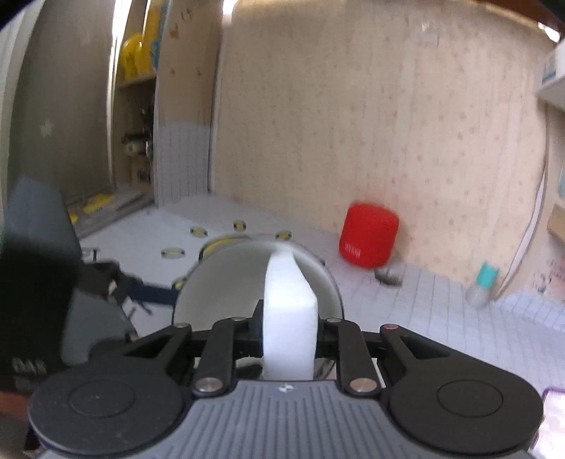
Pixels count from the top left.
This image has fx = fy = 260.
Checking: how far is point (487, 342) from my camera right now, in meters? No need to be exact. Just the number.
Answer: 0.22
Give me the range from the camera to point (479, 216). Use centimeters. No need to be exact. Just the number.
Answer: 29
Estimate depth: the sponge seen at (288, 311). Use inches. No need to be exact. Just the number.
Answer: 3
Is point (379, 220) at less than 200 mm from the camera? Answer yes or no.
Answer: no
